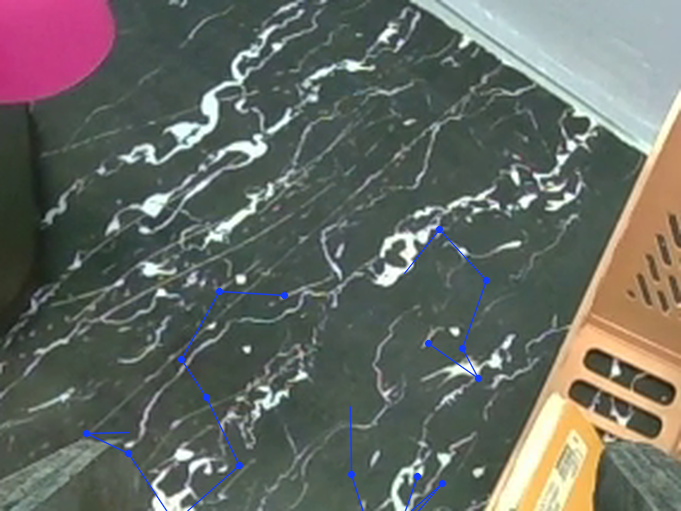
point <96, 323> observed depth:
0.576 m
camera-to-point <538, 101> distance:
0.668 m
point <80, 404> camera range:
0.548 m
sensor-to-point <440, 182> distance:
0.631 m
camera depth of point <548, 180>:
0.632 m
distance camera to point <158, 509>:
0.514 m
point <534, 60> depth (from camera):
0.684 m
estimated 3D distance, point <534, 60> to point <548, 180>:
0.103 m
